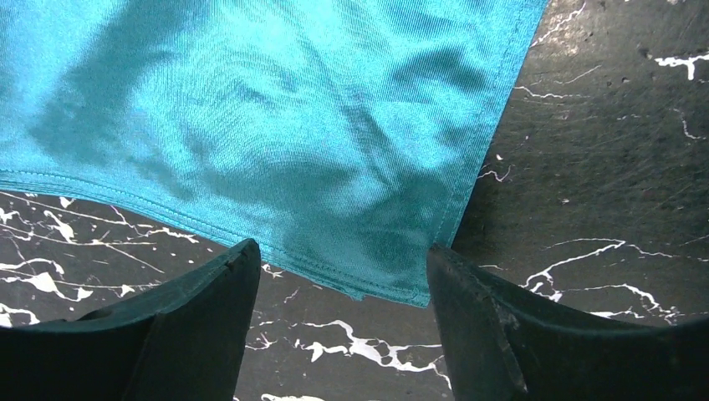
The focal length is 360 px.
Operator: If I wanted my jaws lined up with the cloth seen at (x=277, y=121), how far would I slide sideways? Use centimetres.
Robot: left by 2.7
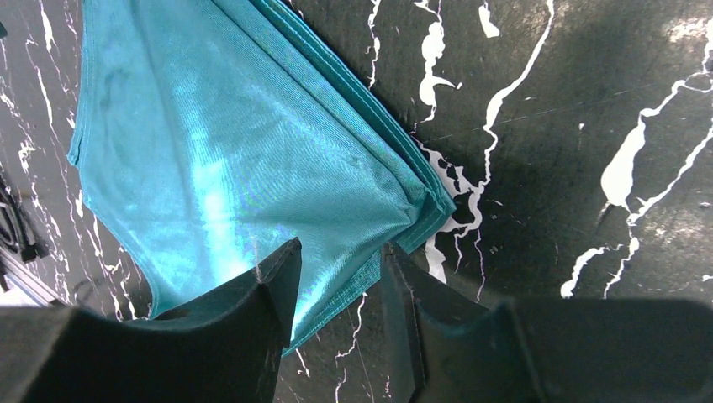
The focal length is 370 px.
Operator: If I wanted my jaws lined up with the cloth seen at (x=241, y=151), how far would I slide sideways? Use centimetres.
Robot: left by 5.5
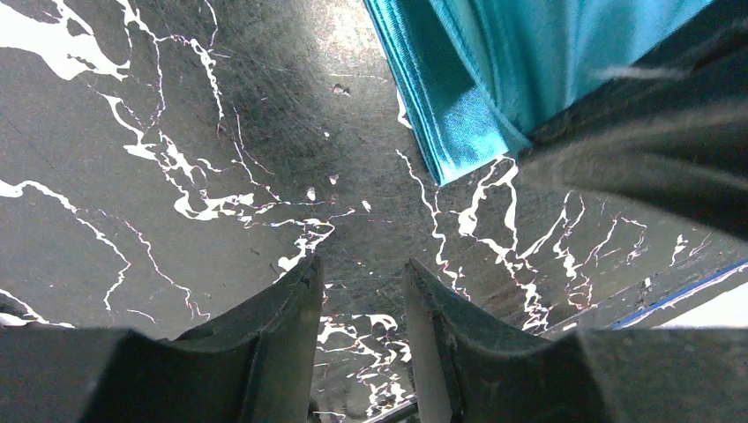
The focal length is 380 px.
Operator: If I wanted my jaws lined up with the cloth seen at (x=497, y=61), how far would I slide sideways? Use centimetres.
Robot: right by 5.1
